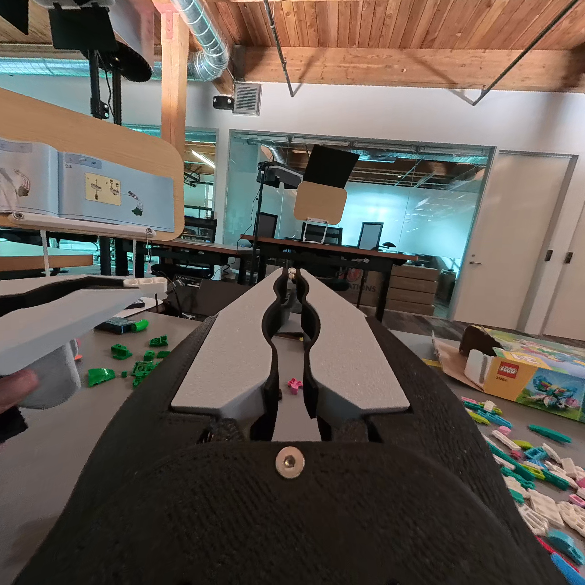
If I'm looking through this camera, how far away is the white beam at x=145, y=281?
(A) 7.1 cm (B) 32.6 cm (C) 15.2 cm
C
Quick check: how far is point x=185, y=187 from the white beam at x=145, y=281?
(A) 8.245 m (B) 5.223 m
B
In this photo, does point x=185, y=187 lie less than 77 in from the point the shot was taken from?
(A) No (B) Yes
A
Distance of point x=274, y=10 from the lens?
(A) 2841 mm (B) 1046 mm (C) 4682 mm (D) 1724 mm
A
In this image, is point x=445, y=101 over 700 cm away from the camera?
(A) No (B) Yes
A
